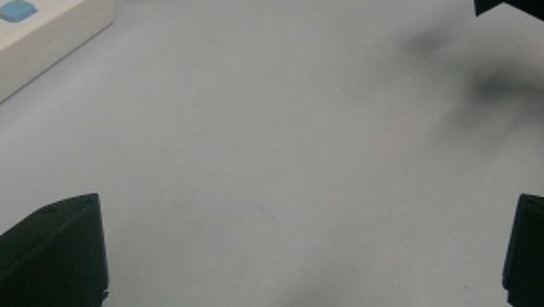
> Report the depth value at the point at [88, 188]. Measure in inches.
8in
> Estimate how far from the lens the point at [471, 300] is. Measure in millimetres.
201mm
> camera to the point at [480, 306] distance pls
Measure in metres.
0.20m
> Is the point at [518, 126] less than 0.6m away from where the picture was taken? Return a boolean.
true
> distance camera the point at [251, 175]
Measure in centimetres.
22cm
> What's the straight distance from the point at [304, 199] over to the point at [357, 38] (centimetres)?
20cm
